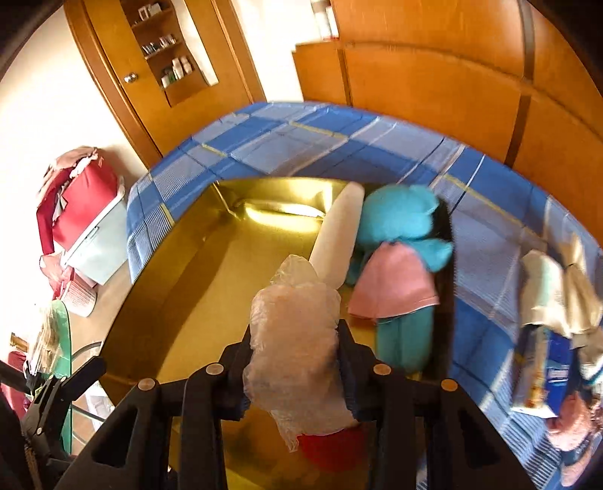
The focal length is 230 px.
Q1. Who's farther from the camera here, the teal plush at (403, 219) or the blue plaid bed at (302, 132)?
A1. the blue plaid bed

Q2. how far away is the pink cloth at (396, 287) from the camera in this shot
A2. 153 mm

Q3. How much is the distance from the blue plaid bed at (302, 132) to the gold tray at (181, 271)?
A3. 334 mm

